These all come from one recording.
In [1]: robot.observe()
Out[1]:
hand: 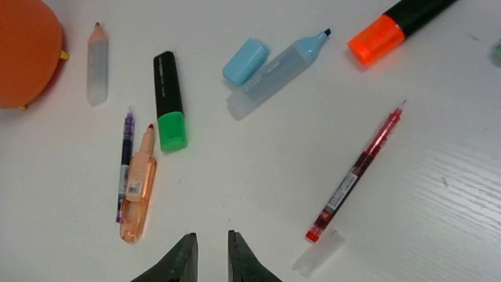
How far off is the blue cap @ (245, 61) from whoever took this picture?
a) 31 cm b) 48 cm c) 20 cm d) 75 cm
a)
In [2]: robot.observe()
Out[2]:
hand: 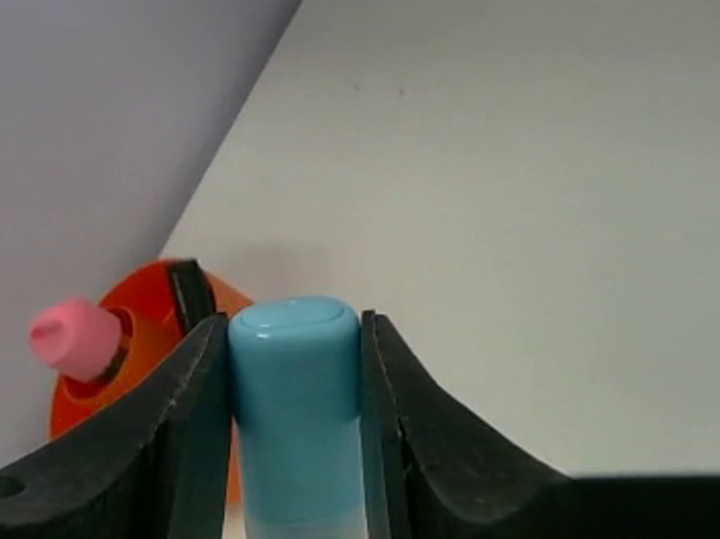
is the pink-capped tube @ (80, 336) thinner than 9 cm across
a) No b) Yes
b)
